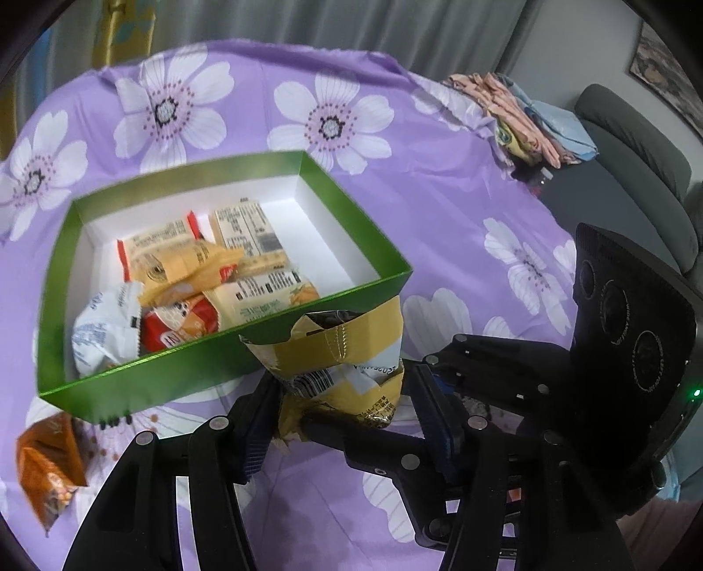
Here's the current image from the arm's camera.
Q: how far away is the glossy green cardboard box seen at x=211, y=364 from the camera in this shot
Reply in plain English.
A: 144 millimetres from the camera.
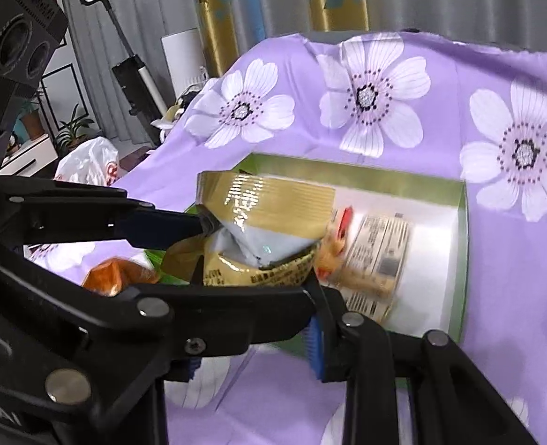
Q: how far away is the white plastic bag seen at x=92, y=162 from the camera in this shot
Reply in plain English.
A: 714 millimetres from the camera.
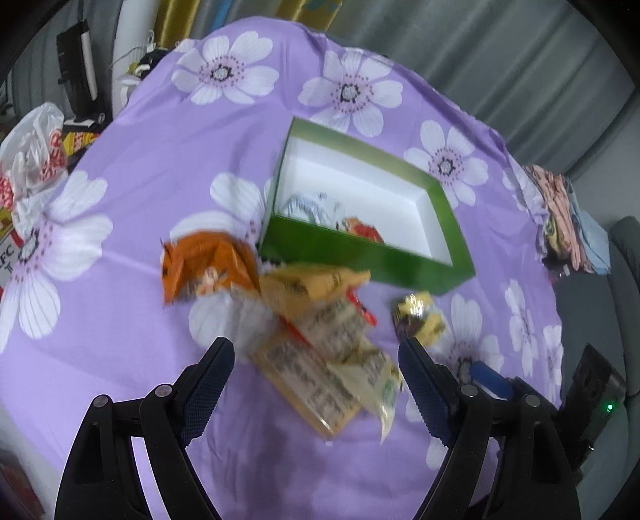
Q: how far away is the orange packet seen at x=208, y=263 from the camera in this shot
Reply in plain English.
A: 194 millimetres from the camera.
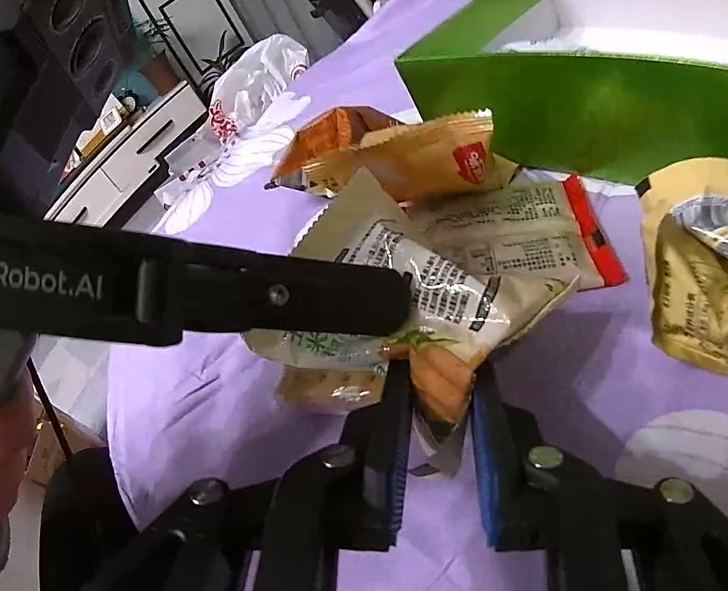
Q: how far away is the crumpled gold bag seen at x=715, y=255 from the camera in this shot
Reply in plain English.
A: 97 millimetres from the camera.
